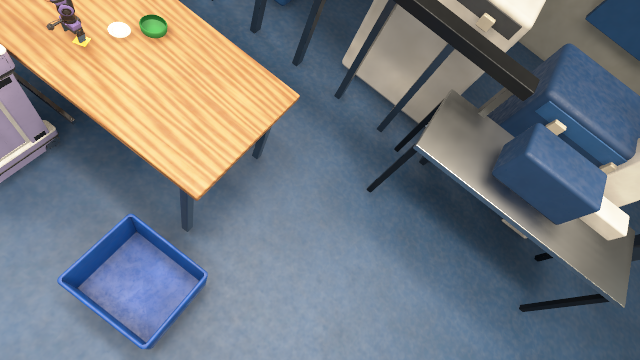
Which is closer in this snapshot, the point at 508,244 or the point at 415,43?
the point at 415,43

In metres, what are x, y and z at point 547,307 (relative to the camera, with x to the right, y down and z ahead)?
(1.848, 1.036, 2.996)

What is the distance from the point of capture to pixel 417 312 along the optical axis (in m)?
2.937

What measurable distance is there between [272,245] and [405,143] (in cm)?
153.6

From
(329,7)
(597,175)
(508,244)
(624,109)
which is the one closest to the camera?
(597,175)

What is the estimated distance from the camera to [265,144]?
123.13 inches

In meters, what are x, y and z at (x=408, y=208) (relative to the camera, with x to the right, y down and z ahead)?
(0.796, 0.256, 3.315)

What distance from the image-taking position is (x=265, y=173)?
3018mm

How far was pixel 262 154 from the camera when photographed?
10.106ft

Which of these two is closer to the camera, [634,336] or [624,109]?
[624,109]

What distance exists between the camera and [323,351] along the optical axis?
2599 mm

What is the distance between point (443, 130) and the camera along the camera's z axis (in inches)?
104.21

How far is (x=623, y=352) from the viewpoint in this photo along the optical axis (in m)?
3.407

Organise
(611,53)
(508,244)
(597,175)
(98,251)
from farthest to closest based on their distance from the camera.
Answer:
1. (611,53)
2. (508,244)
3. (597,175)
4. (98,251)

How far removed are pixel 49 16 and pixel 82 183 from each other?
1070 millimetres

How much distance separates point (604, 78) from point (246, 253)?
3.044 meters

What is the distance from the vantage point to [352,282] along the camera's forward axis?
2871 mm

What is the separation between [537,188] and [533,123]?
0.606 m

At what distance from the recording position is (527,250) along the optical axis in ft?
11.631

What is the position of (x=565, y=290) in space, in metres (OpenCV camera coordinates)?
(2.324, 1.046, 3.491)

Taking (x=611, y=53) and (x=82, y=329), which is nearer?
(x=82, y=329)

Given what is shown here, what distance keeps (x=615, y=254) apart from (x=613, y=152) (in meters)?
0.744

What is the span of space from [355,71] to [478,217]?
180.2 centimetres
